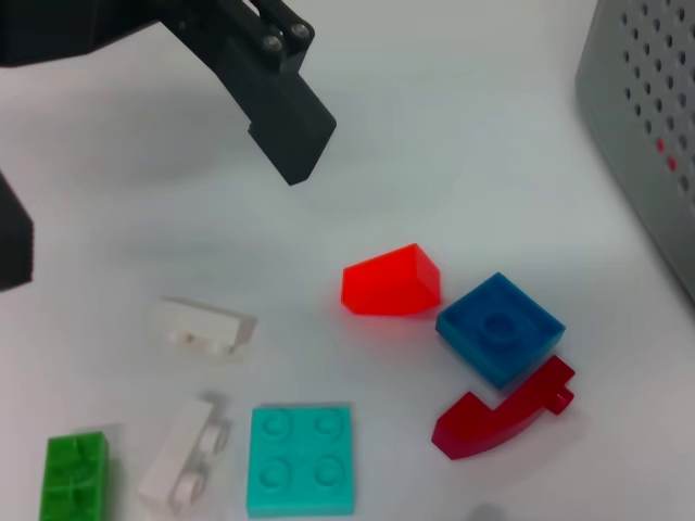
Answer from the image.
open gripper how much for the blue block @ (x=495, y=326)?
It's about 0.033 m across.
From where this photo was taken, how far away is the red curved block @ (x=469, y=429)?
Looks like 0.206 m.
Do you think the white block @ (x=172, y=485) or the blue block @ (x=495, y=326) is closer to the camera?
I'd say the white block.
Distance of the green block @ (x=73, y=494) from the lens?
0.191 m or so.
